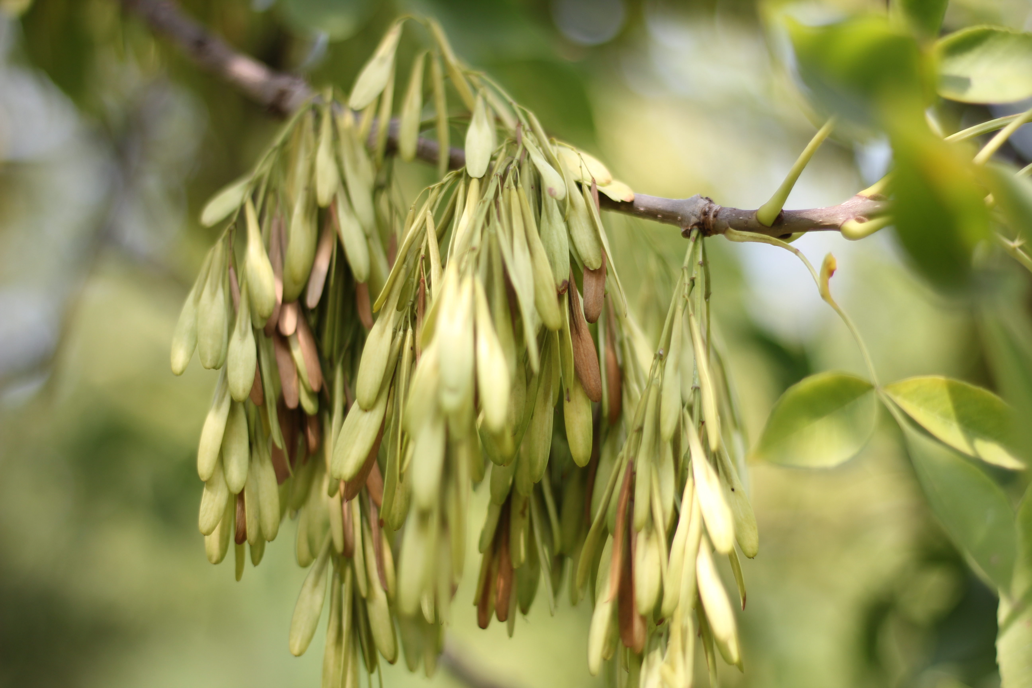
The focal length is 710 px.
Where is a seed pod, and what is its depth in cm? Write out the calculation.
Position in the image: (519, 271)
Edge pixels: (507, 189), (536, 370)
Apparent size = √((536 - 507)² + (370 - 189)²) = 183 px
True size ≈ 3.4 cm
Distance = focal length · true size / apparent size = 710 · 3.4 / 183 = 13.2 cm
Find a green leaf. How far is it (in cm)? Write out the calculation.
Position in the image: (966, 506)
Edge pixels: (904, 420), (1009, 587)
Apparent size = √((1009 - 904)² + (587 - 420)²) = 197 px
True size ≈ 4.1 cm
Distance = focal length · true size / apparent size = 710 · 4.1 / 197 = 14.8 cm
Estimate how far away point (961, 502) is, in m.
0.148
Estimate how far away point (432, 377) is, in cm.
11.5
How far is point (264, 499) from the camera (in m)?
0.161
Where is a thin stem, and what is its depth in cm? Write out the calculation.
Position in the image: (819, 289)
Edge pixels: (733, 229), (877, 382)
Apparent size = √((877 - 733)² + (382 - 229)²) = 210 px
True size ≈ 4.7 cm
Distance = focal length · true size / apparent size = 710 · 4.7 / 210 = 15.9 cm
